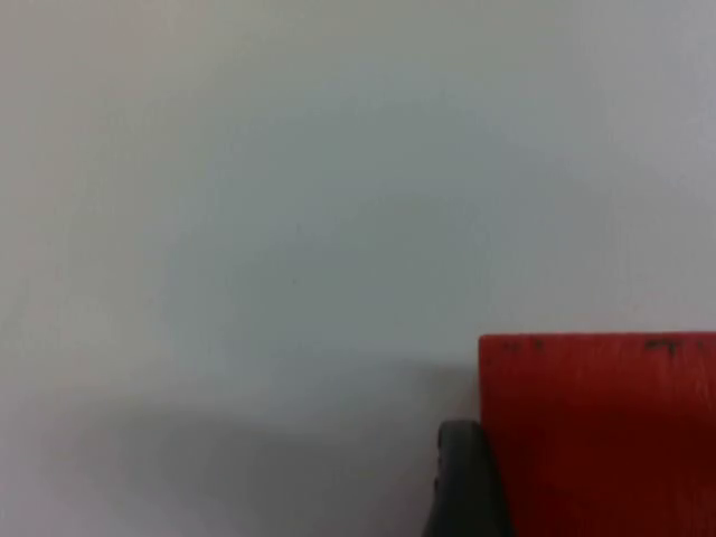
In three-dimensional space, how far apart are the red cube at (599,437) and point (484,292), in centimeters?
approximately 6.5 centimetres
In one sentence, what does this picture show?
A dark red, boxy object sits in the lower right corner beside a dark gripper-like part, in front of a plain, blurry pale grey background.
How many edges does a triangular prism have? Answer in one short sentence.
A triangular prism has nine edges.
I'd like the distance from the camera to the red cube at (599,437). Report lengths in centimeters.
approximately 10.1 centimetres
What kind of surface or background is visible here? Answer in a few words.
A plain, pale grey surface
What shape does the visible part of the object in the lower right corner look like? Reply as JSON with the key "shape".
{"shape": "rectangular"}
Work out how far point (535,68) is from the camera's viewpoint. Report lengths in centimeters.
approximately 17.2 centimetres
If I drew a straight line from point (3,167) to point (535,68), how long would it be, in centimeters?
approximately 14.9 centimetres
